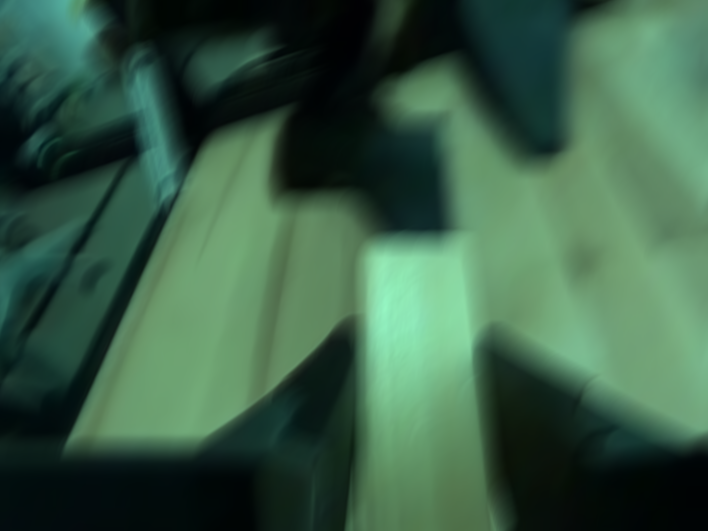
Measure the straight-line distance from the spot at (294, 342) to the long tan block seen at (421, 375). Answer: 211 millimetres
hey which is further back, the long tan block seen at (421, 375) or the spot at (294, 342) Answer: the spot at (294, 342)
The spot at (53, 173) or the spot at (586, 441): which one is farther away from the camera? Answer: the spot at (53, 173)
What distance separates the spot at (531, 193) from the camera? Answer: 306 millimetres
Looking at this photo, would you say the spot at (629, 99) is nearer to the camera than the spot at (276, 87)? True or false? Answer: true
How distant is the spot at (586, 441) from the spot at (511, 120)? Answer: 60 millimetres
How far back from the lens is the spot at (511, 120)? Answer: 92 millimetres
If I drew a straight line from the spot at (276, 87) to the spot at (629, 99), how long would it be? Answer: 356 millimetres
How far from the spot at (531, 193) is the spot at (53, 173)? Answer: 576 millimetres
